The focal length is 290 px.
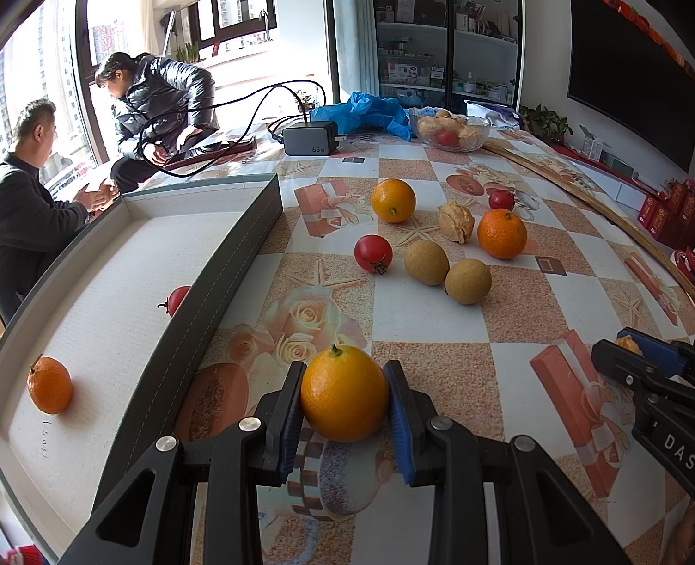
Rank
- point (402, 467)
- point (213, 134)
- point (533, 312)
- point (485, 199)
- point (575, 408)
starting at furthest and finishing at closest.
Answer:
point (213, 134) > point (485, 199) > point (533, 312) > point (575, 408) > point (402, 467)

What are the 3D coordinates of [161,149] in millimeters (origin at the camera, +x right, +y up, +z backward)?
(-870, 644, -1019)

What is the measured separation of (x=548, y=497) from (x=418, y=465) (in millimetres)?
39

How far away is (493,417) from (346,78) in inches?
62.58

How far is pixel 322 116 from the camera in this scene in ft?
1.17

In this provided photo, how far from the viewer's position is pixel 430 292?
16.4 centimetres

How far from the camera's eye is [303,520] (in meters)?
0.08

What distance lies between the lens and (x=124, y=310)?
6.25 inches

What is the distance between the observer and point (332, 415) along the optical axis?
87 millimetres

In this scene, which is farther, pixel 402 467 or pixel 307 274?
pixel 307 274

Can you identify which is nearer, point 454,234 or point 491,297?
point 491,297

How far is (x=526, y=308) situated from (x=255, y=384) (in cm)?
16.1

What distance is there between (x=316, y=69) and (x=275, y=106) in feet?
1.02

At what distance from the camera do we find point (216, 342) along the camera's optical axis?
142mm

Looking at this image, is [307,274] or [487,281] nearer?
[487,281]

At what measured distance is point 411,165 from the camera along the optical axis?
12.21 inches

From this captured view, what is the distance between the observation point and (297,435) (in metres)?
0.08

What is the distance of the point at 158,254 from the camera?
0.20 m

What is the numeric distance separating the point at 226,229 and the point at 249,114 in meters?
1.56

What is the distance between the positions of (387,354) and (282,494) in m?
0.08

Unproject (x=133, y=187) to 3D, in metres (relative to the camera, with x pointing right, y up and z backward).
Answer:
(-1.055, 0.491, -1.056)

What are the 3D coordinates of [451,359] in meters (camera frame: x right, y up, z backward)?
(0.052, -0.038, -0.131)

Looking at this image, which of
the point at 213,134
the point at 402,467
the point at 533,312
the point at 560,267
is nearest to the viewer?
the point at 402,467
